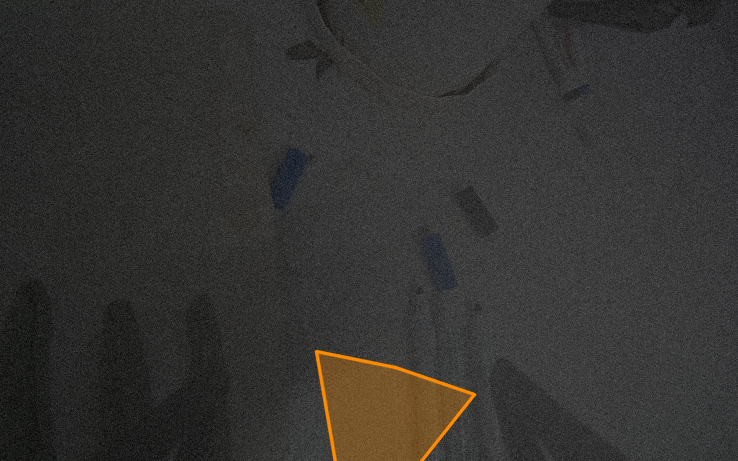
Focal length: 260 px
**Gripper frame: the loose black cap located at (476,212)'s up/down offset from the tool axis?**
Up by 1.5 centimeters

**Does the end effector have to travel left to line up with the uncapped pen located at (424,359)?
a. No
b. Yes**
a

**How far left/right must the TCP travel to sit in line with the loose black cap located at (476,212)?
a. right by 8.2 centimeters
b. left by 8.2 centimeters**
a

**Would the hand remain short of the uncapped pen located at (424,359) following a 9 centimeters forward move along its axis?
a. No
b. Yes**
a

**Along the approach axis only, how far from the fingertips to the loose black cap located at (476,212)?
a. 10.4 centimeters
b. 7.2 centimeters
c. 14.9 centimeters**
a

